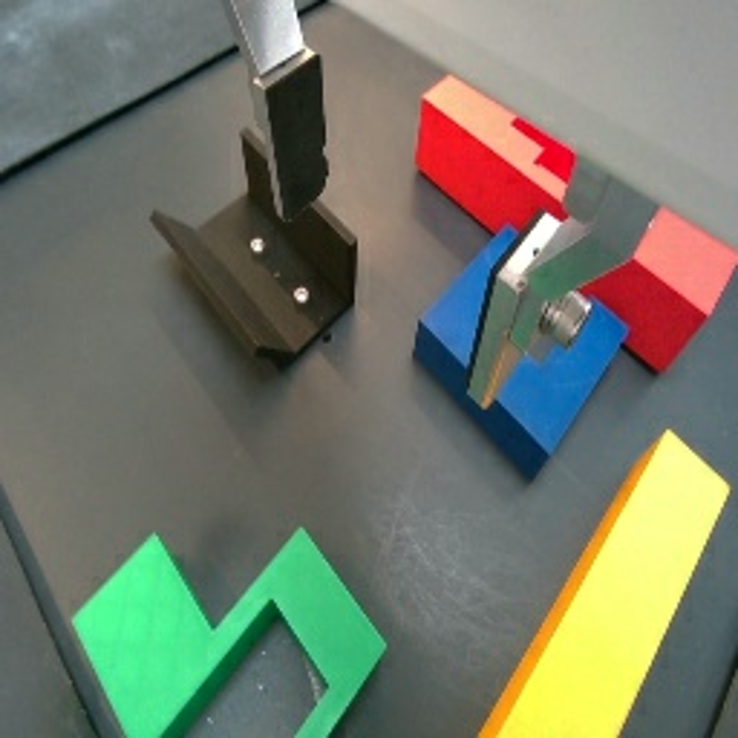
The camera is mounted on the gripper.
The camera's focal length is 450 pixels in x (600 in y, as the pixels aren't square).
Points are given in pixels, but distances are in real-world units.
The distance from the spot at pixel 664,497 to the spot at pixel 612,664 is 77 mm.
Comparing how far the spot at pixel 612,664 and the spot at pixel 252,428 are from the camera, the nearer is the spot at pixel 612,664.
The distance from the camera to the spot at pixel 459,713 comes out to 225 mm.
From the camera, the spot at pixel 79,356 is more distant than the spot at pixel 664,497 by 65 mm.
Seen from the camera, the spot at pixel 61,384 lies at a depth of 294 mm.
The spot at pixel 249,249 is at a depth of 343 mm.
